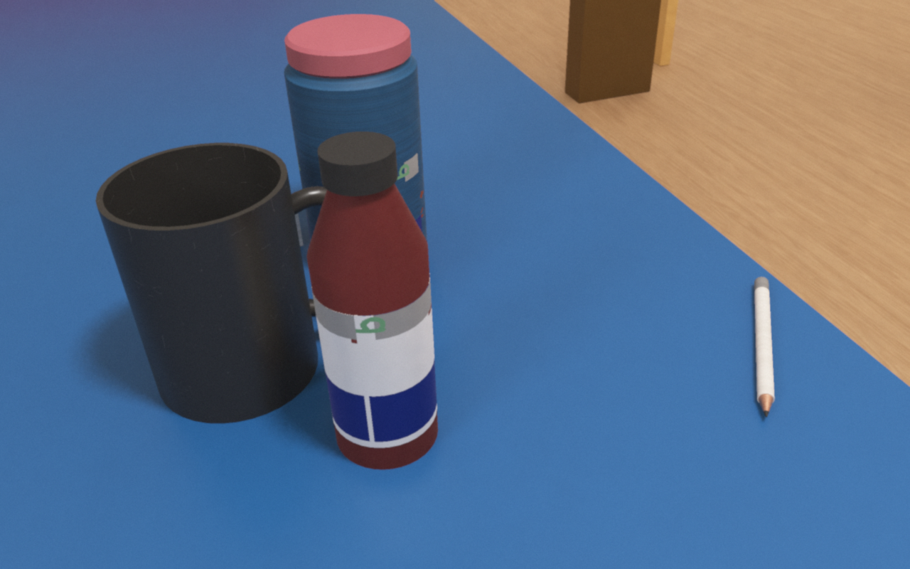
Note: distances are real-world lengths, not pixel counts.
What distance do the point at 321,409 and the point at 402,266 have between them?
0.414 feet

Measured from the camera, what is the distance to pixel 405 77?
0.43 metres

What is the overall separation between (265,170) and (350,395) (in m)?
0.13

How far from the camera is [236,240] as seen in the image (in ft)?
1.12

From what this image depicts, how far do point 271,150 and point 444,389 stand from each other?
33.4cm

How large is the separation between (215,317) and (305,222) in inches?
8.20

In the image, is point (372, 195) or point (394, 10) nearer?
point (372, 195)

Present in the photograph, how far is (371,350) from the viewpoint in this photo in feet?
1.06

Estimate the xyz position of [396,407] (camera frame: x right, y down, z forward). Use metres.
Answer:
(-0.026, 0.055, 0.346)

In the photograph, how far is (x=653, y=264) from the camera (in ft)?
1.65

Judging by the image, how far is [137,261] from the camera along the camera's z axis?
0.34 metres

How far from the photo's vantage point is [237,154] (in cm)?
39.9

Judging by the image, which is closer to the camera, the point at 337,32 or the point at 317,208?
the point at 337,32

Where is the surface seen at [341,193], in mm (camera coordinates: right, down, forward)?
(-43, -35, 295)

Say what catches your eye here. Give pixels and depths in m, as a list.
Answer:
- bottle [373,306]: 0.312 m
- pen [763,345]: 0.421 m

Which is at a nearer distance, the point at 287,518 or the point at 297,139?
the point at 287,518

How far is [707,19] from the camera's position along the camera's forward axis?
124.18 inches

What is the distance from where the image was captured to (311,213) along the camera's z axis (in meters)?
0.48
